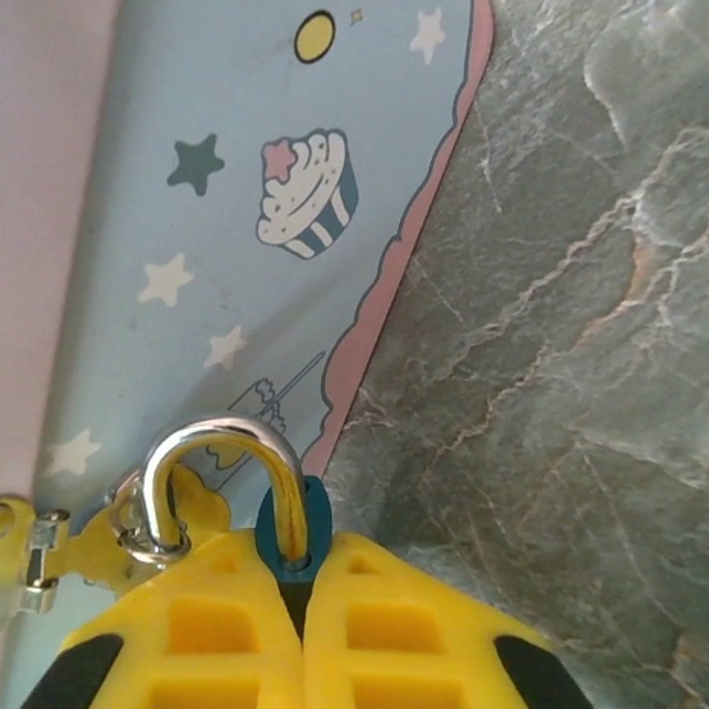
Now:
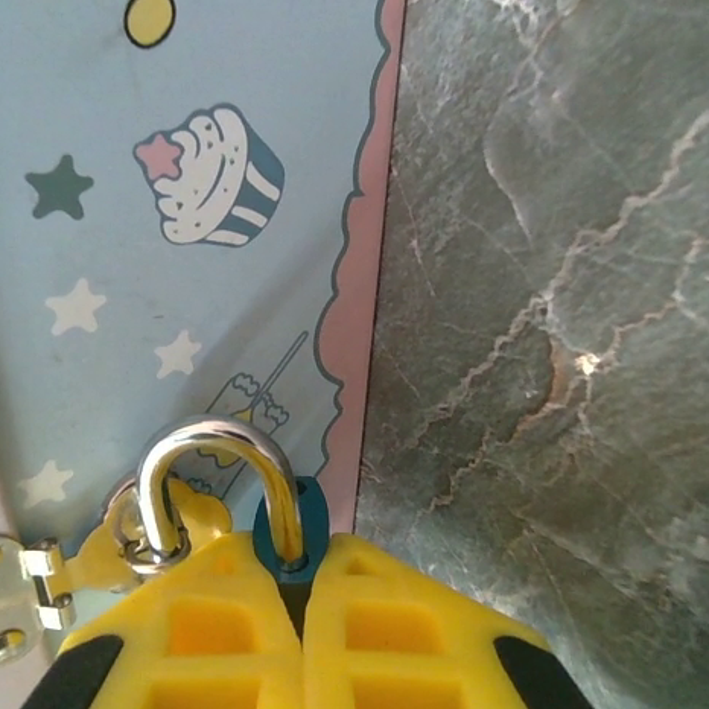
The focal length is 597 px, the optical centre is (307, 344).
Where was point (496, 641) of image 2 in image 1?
on the gripper
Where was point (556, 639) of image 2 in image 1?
[598, 559]
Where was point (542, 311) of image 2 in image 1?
[629, 210]
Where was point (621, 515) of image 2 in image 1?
[697, 402]
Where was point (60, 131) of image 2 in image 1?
moved
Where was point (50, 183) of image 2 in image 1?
moved
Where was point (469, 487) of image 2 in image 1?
[511, 409]
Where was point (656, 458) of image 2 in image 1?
out of view
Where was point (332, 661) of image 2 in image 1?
on the gripper
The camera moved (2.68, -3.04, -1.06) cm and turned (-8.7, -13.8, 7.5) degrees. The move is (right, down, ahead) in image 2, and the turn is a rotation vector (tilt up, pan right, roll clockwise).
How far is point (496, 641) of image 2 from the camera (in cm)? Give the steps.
Same point in image 1: it moves with the camera, so can't triangulate
Estimated depth ~ 6.2 cm
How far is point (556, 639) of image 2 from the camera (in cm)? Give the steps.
Same point in image 1: (598, 559)
Lens distortion: small
Corrected for the turn = (598, 559) rotated by (8.7, 13.8, -7.5) degrees = (811, 434)
Disparity in x = 811 - 556 = 255 px
Pixels from centre = 811 - 307 = 504 px
Depth = (focal length * move right - pixels from centre * move ahead) / disparity = (597 * 2.68 - 504 * (-1.06)) / 255 = (1599.96 - (-534.24)) / 255 = 2134.2 / 255 = 8.4 cm
